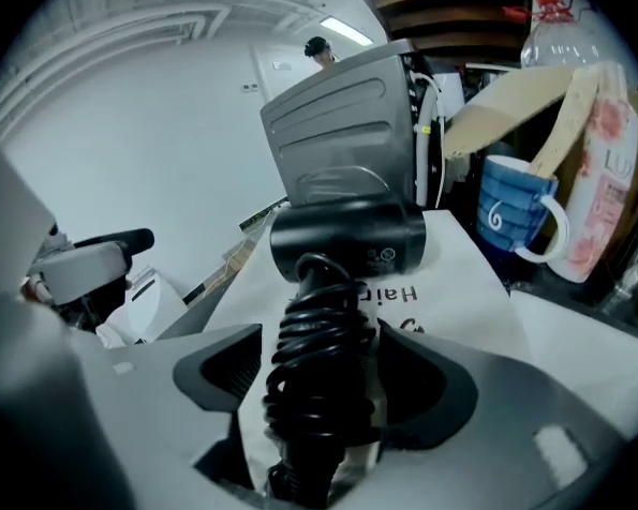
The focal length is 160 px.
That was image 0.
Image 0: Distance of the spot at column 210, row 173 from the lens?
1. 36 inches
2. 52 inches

2

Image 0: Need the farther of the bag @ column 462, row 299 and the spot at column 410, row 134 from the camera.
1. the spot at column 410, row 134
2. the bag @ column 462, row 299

1

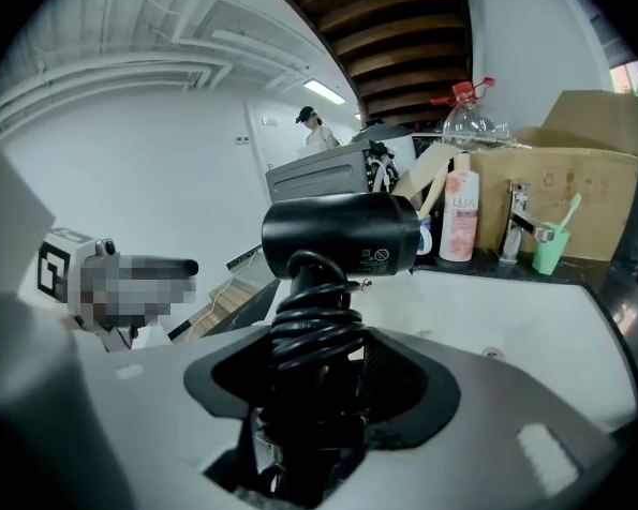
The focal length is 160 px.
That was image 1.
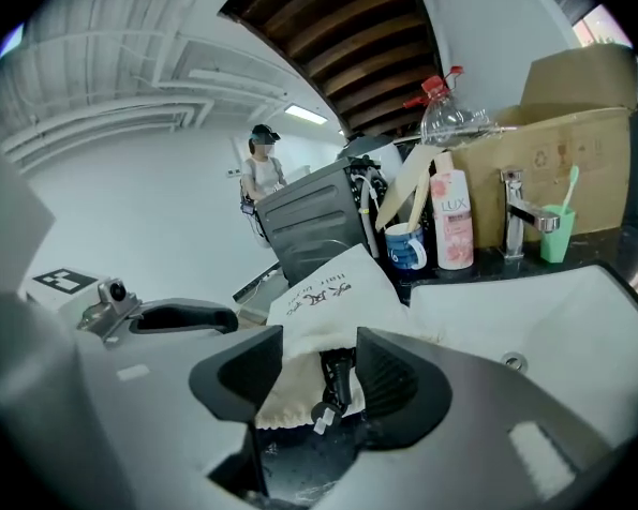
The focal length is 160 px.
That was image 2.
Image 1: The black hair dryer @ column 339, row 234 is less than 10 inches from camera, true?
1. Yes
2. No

1

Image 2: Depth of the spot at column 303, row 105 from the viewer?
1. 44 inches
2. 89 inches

2

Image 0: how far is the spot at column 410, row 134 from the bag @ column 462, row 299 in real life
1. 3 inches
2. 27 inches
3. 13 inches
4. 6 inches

3

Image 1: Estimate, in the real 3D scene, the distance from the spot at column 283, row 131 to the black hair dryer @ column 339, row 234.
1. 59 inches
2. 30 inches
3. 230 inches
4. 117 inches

4

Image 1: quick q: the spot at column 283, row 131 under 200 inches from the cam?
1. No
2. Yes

2

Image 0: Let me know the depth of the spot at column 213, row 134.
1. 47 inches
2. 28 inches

1

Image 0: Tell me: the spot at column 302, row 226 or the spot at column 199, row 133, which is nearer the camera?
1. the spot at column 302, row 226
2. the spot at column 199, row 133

1

